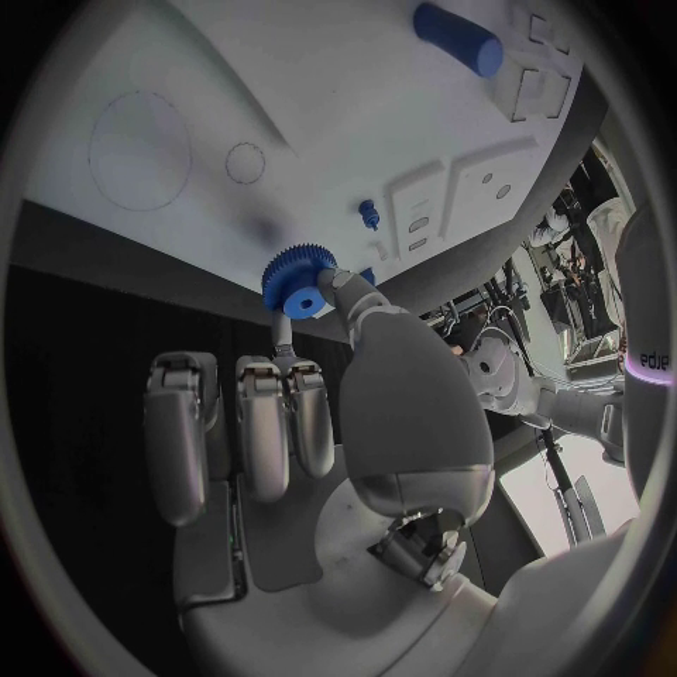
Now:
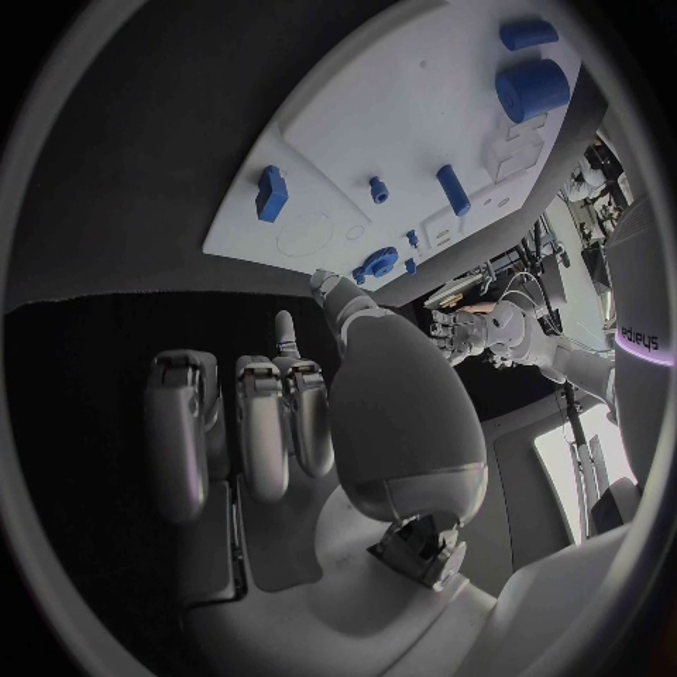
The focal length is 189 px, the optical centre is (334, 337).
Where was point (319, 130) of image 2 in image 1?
out of view
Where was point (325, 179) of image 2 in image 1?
out of view
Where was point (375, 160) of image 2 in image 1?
out of view
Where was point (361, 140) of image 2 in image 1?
out of view
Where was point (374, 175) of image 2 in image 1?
out of view
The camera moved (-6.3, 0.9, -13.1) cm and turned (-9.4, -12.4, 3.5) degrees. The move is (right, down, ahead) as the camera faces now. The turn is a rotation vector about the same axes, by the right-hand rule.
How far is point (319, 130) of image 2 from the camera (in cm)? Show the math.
Same point in image 1: out of view, so can't triangulate
Depth ≈ 8.0 cm
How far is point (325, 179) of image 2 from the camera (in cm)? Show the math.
Same point in image 1: out of view, so can't triangulate
Depth ≈ 13.0 cm
